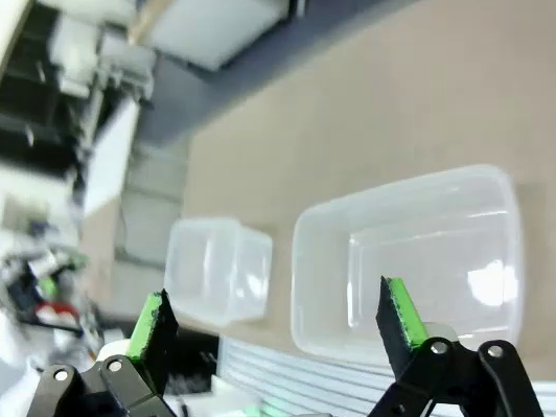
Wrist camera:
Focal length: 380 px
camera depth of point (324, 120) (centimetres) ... 71.0
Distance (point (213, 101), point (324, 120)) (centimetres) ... 260.7
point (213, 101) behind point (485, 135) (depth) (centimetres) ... 267.4
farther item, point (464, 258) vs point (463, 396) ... point (464, 258)
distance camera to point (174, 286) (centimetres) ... 108.1
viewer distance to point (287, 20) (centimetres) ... 246.0
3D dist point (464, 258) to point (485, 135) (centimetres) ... 16.7
